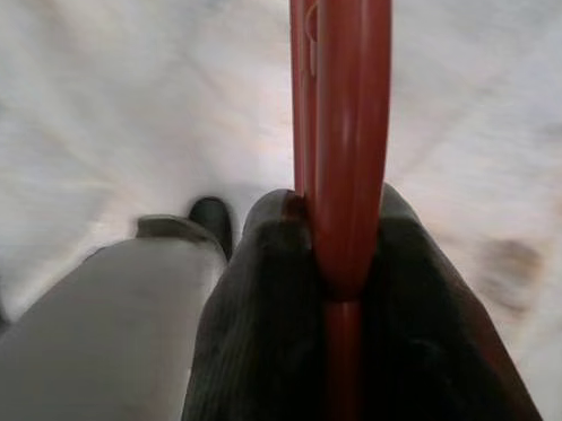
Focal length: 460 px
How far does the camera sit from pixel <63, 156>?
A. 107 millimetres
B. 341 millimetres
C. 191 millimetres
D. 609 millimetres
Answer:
D
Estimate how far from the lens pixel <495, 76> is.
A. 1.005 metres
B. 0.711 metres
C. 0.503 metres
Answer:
B
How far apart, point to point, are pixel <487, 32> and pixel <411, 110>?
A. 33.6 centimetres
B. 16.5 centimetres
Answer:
B
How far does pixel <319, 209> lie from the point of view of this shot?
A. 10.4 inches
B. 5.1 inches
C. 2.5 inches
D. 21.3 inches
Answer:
C
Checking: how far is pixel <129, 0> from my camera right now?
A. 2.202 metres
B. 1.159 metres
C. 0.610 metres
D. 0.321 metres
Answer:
C
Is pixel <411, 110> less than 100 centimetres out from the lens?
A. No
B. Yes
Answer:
B
